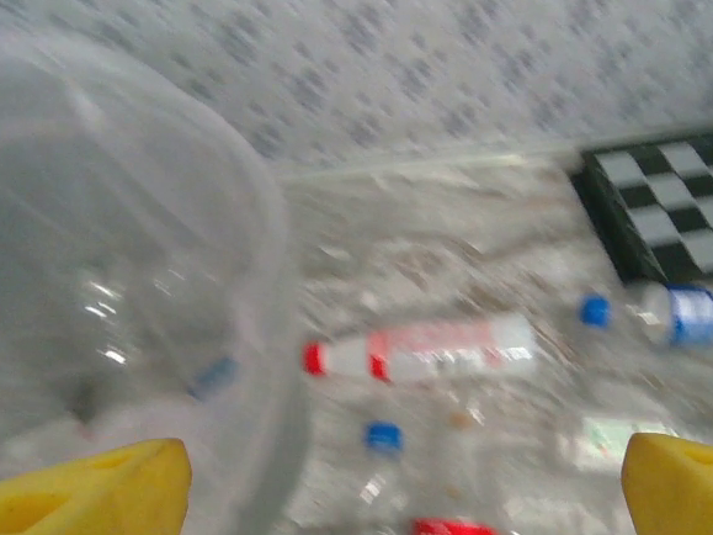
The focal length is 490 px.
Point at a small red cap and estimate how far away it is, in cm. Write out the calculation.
Location: (312, 351)
Opposite edges: (314, 343), (314, 374)
Size in the image = 374 − 343 = 31 px
Actual size ≈ 2.8 cm
Depth = focal length × actual size ÷ size in the image = 490 × 2.8 ÷ 31 = 44.3 cm
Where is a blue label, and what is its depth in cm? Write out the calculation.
Location: (695, 306)
Opposite edges: (695, 287), (696, 345)
Size in the image = √((696 − 695)² + (345 − 287)²) = 58 px
Actual size ≈ 5.4 cm
Depth = focal length × actual size ÷ size in the image = 490 × 5.4 ÷ 58 = 45.6 cm
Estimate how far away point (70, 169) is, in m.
0.265
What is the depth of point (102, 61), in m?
0.227
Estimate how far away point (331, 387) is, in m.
0.456
